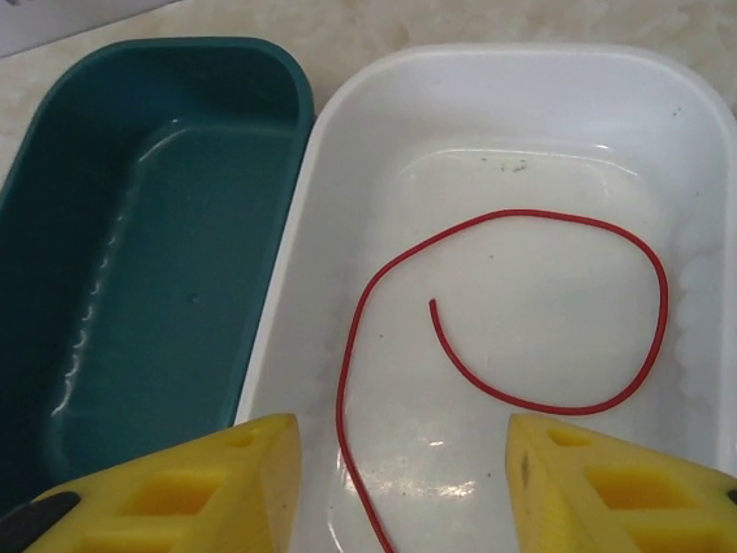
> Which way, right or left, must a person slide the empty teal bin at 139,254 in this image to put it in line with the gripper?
right
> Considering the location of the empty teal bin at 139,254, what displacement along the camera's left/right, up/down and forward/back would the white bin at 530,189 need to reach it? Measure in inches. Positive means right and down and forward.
-8.6, +1.3, +2.0
